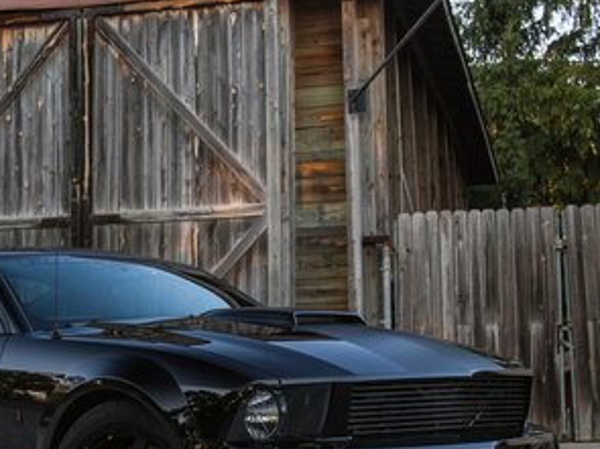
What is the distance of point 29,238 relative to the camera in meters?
12.3

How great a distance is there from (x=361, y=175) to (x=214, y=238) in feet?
5.48

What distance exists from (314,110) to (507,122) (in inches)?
591

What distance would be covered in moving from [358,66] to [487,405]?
24.8 ft

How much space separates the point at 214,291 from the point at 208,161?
250 inches

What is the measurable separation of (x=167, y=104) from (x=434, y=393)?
8362 mm

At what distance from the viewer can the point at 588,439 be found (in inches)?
413

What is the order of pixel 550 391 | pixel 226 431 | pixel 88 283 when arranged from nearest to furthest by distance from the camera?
pixel 226 431 → pixel 88 283 → pixel 550 391

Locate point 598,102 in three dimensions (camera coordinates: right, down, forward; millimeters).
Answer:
(6565, -2686, 25676)

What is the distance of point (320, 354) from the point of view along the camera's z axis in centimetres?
403

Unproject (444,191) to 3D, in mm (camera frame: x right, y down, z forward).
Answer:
(2312, -520, 18451)

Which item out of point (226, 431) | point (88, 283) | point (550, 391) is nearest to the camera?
point (226, 431)

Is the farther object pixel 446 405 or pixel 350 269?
pixel 350 269

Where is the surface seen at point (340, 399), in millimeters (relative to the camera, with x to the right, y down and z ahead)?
(137, 595, 3835)

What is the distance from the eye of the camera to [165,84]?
12.0 m

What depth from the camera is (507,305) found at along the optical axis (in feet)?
35.4

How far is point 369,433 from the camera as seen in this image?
3.88 m

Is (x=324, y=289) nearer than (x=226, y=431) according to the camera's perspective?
No

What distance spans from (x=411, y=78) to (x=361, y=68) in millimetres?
3261

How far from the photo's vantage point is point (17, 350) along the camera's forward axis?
460cm

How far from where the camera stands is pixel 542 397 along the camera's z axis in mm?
10547

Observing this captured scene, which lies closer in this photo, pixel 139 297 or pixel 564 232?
pixel 139 297

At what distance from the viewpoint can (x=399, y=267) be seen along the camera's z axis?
435 inches
